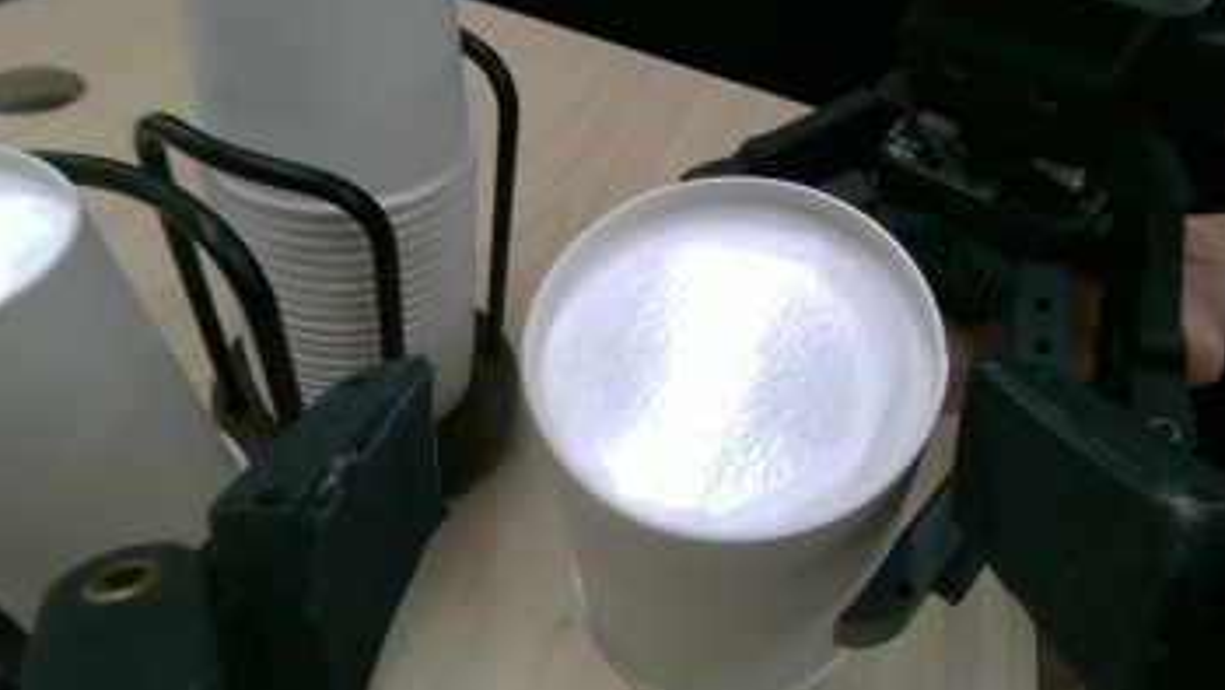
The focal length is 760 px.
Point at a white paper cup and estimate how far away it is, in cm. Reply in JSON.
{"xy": [733, 362], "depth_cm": 9.9}
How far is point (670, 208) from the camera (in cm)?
11.1
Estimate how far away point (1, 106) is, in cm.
37.0
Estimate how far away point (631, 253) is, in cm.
10.9
